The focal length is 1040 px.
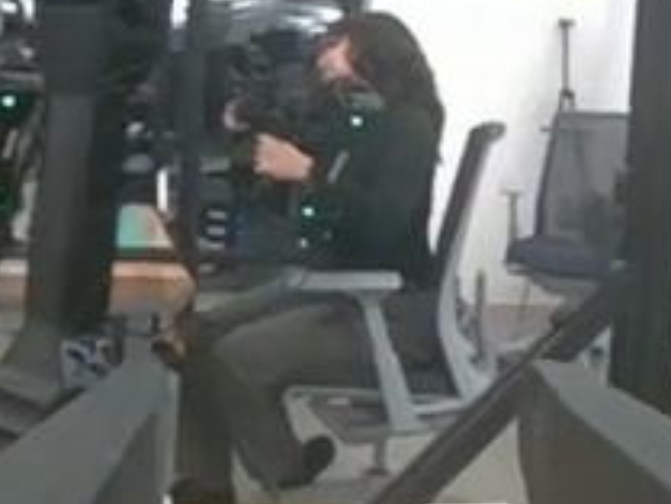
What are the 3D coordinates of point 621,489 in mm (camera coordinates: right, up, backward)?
(23, -19, -85)

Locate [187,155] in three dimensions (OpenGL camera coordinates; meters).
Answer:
(-0.337, 0.217, -2.317)

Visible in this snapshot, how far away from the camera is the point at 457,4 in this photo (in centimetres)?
461.9

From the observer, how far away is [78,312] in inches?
23.62

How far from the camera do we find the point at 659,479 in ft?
0.261

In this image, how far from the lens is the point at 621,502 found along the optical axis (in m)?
0.085

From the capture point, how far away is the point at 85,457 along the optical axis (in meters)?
0.080

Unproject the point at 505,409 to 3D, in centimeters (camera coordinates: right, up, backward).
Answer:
(10.5, -9.8, -66.5)

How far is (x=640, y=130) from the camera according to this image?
2.175 feet

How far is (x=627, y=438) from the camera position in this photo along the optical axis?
8.8 centimetres

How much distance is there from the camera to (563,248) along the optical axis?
14.015ft

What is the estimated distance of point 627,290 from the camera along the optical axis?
675 mm
